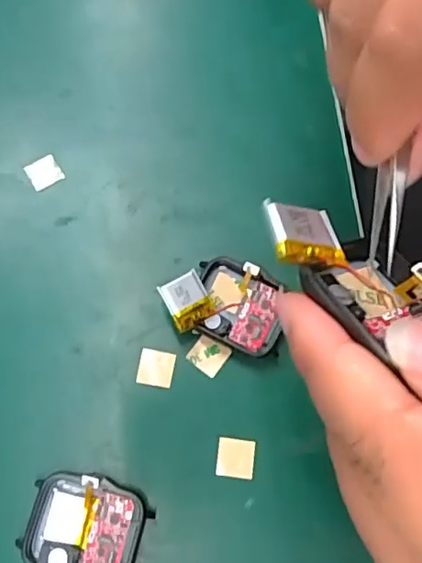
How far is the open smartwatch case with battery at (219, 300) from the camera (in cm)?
24.6
